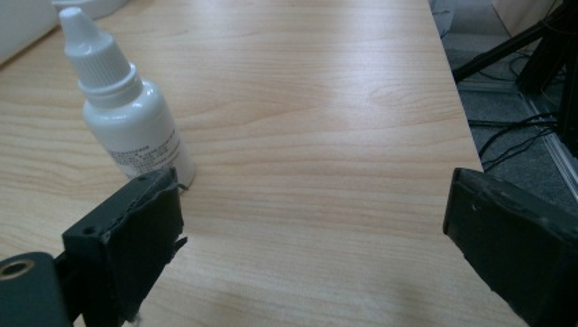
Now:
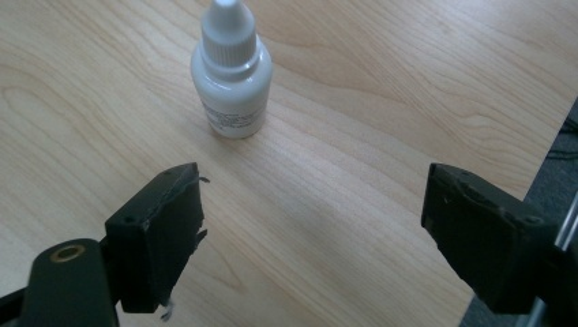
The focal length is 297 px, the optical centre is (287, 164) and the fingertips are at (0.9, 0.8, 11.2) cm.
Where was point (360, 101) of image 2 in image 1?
[277, 122]
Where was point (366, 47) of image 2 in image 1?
[262, 89]
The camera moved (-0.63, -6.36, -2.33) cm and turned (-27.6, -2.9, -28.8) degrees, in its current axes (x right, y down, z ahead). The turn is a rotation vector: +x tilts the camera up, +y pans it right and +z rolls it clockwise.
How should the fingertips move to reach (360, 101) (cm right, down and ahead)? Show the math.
Match in image 1: (277, 122)
Lens distortion: small
Without the rotation = (277, 122) rotated by (27.6, 2.9, 28.8) degrees = (358, -37)
Shift in y = -37 - 101 = -138 px
Pixels from centre = -37 - 164 = -201 px
Depth = (focal length * move down - pixels from centre * move ahead) / shift = (297 * (-6.36) - (-201) * (-2.33)) / (-138) = (-1888.92 - 468.33) / (-138) = -2357.25 / (-138) = 17.1 cm
Right of the camera = (x - centre x) * depth / focal length = (360 - 287) * 17.1 / 297 = 4.2 cm
Down from the camera = (y - centre y) * depth / focal length = (101 - 164) * 17.1 / 297 = -3.6 cm
Offset = (right, down, depth) - fingertips = (4.2, -3.6, 17.1) - (0.9, 0.8, 11.2) = (3.3, -4.4, 5.9) cm
Between the fingers? no
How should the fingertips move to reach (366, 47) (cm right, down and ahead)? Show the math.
Match in image 1: (262, 89)
Lens distortion: small
Without the rotation = (262, 89) rotated by (27.6, 2.9, 28.8) degrees = (366, -94)
Shift in y = -94 - 47 = -141 px
Pixels from centre = -94 - 164 = -258 px
Depth = (focal length * move down - pixels from centre * move ahead) / shift = (297 * (-6.36) - (-258) * (-2.33)) / (-141) = (-1888.92 - 601.14) / (-141) = -2490.06 / (-141) = 17.7 cm
Right of the camera = (x - centre x) * depth / focal length = (366 - 287) * 17.7 / 297 = 4.7 cm
Down from the camera = (y - centre y) * depth / focal length = (47 - 164) * 17.7 / 297 = -7.0 cm
Offset = (right, down, depth) - fingertips = (4.7, -7.0, 17.7) - (0.9, 0.8, 11.2) = (3.8, -7.8, 6.5) cm
Between the fingers? no
